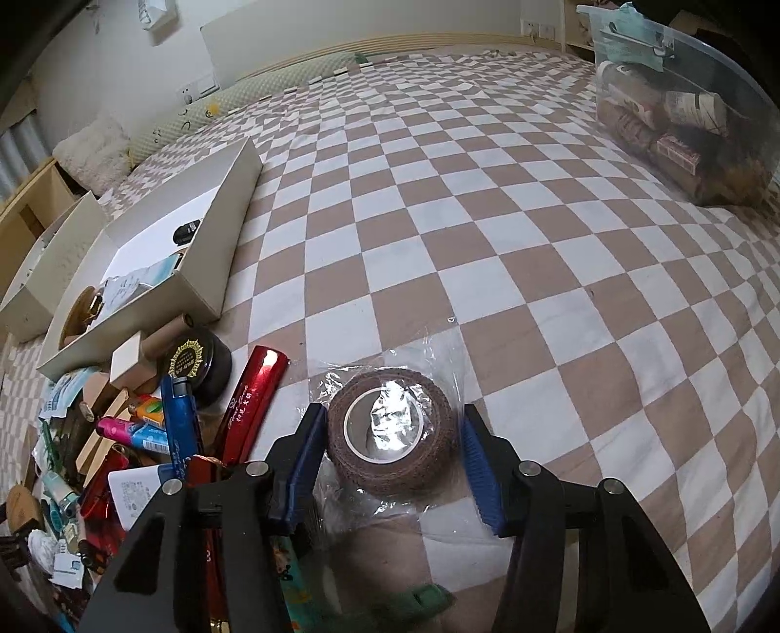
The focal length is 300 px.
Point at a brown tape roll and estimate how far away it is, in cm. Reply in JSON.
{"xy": [410, 473], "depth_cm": 9.3}
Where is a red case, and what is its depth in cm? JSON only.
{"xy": [239, 427], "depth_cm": 13.0}
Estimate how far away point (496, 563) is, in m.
0.09
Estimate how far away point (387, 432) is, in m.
0.10
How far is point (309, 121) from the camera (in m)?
0.40
